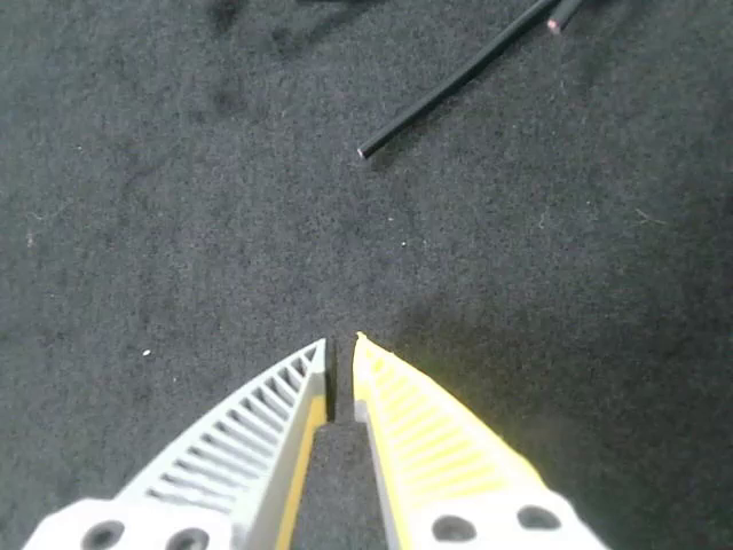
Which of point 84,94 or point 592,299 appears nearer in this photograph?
point 592,299

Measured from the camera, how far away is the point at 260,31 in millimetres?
224

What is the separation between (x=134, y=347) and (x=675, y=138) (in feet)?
0.691

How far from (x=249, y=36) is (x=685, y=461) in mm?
226

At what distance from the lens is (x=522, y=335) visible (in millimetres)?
167

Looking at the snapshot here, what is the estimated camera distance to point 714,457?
14.4 centimetres

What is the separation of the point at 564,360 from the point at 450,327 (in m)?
0.037

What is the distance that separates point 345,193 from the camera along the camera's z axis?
0.196 metres

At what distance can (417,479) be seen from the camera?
3.55 inches

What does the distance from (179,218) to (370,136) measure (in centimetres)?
8.8

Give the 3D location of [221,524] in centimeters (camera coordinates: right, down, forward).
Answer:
(-2.0, 3.4, 7.3)

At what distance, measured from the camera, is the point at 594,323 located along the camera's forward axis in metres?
0.161

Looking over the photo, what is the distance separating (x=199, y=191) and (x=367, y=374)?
13.1 centimetres

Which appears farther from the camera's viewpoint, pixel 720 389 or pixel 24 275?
pixel 24 275

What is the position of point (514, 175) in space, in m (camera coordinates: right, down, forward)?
(0.051, -0.035, 0.178)

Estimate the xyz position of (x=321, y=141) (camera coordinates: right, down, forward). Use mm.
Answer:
(-18, -54, 204)

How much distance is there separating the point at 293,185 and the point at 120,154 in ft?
0.302

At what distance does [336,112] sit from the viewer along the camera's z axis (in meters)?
0.204

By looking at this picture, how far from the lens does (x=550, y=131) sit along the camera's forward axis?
177mm

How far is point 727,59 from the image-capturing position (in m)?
0.162
